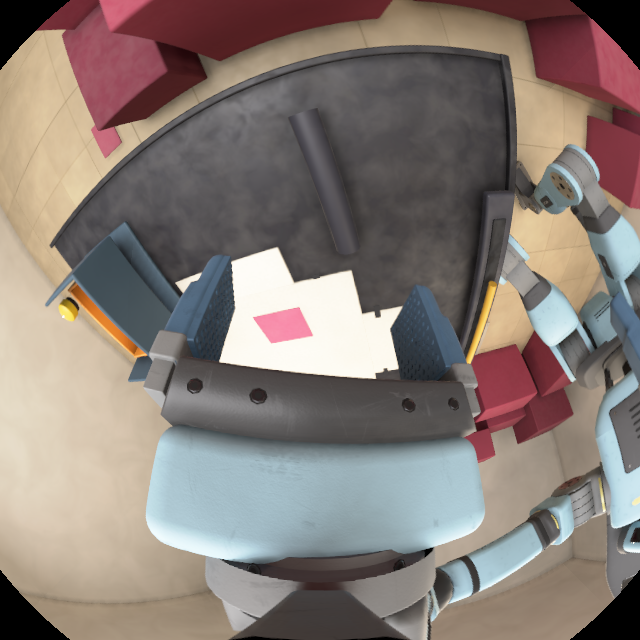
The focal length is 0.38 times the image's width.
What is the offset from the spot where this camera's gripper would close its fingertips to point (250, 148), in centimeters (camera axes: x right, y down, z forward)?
(-8.9, -20.5, 11.9)

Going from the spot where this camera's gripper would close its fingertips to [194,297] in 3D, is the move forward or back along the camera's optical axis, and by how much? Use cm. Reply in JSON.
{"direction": "back", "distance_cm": 4.4}

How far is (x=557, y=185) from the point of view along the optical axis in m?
0.363

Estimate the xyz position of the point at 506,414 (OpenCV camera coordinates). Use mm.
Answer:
(1587, 804, 1548)

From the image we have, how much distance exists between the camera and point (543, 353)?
1355 mm

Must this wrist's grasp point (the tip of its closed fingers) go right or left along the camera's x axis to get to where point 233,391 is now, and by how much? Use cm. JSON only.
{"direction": "left", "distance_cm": 2.3}

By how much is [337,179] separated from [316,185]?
2.7cm

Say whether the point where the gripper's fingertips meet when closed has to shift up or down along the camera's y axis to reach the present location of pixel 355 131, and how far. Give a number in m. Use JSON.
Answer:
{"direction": "up", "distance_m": 0.218}

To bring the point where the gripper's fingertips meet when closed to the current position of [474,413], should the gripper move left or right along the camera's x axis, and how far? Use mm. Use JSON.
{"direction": "right", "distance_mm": 58}

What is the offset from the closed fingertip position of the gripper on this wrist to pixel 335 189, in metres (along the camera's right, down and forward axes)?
(0.018, -0.144, 0.135)

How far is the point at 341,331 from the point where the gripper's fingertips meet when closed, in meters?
0.382

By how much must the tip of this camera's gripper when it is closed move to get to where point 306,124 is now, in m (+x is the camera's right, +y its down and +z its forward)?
(-0.015, -0.198, 0.074)

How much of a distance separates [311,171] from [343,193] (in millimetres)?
49

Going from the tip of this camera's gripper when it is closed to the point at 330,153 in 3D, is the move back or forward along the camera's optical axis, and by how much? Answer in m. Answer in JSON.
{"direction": "forward", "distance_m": 0.106}

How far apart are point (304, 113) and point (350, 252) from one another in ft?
0.641

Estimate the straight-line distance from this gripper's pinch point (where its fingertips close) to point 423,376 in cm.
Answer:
6.7

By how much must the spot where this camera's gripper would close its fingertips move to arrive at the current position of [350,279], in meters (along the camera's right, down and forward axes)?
(0.051, -0.055, 0.276)

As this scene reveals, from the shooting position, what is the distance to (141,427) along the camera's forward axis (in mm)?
1732

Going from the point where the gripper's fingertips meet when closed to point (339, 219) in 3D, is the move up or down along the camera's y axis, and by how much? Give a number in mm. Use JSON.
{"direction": "up", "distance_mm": 116}

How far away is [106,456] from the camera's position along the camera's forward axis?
4.100 ft
